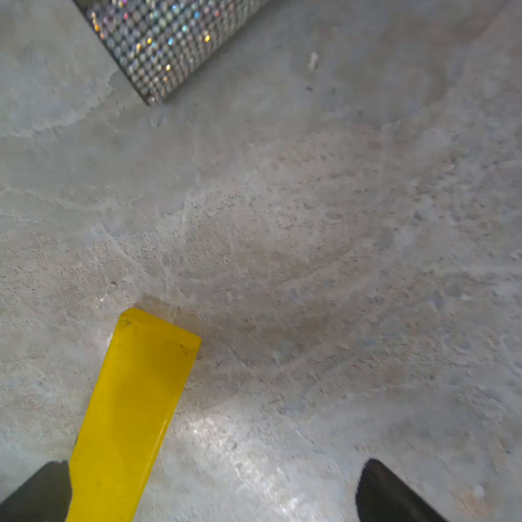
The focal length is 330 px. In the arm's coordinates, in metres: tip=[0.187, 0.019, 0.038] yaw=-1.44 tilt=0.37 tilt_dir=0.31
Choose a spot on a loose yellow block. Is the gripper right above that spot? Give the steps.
Loose yellow block: at (131, 423)
Going straight down, the gripper lands at: (218, 416)
Offset right in the image ~ -0.029 m
Offset up in the image ~ 0.003 m
Image right, in the arm's axes = (cos(yaw), sin(yaw)) = (cos(-1.44), sin(-1.44)) = (0.130, -0.991)
Image up, in the arm's axes = (-sin(yaw), cos(yaw)) = (0.991, 0.130)
Move = offset right * image right + offset up * image up = -0.029 * (0.130, -0.991) + 0.003 * (0.991, 0.130) = (-0.001, 0.029) m
New position = tip + move = (0.187, 0.019) + (-0.001, 0.029) = (0.186, 0.048) m
Length of the move = sqrt((-0.001)**2 + 0.029**2) = 0.029 m
Lined up (within 0.02 m)? 0.029 >= 0.02, so no
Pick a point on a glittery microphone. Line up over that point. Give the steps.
Glittery microphone: at (162, 23)
Going straight down, the gripper lands at: (218, 416)
Offset right in the image ~ -0.012 m
Offset up in the image ~ 0.113 m
Image right, in the arm's axes = (cos(yaw), sin(yaw)) = (cos(-1.44), sin(-1.44)) = (0.130, -0.991)
Image up, in the arm's axes = (-sin(yaw), cos(yaw)) = (0.991, 0.130)
Move = offset right * image right + offset up * image up = -0.012 * (0.130, -0.991) + 0.113 * (0.991, 0.130) = (0.110, 0.027) m
New position = tip + move = (0.187, 0.019) + (0.110, 0.027) = (0.297, 0.046) m
Length of the move = sqrt(0.110**2 + 0.027**2) = 0.113 m
Lined up to begin with (within 0.02 m)? 0.113 >= 0.02, so no
